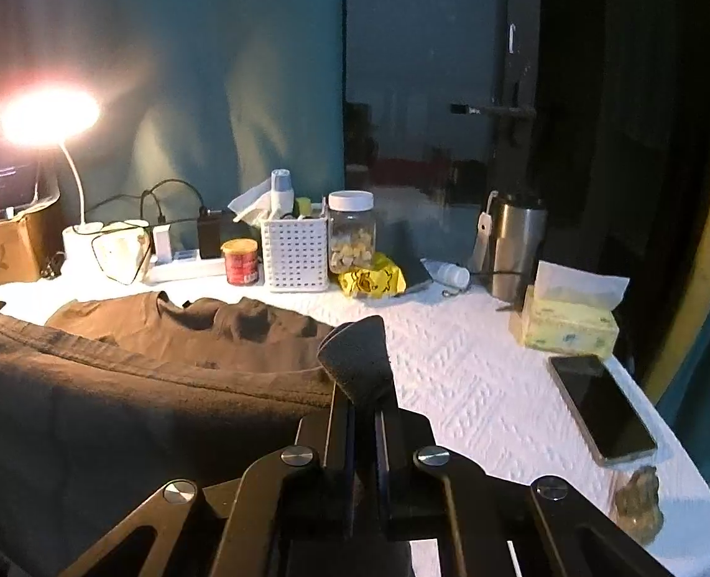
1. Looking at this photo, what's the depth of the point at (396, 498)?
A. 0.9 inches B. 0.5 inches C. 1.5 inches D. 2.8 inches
D. 2.8 inches
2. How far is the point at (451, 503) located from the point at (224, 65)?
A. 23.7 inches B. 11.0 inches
A. 23.7 inches
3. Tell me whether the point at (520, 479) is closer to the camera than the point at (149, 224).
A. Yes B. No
A. Yes
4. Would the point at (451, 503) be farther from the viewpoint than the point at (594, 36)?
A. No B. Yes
A. No
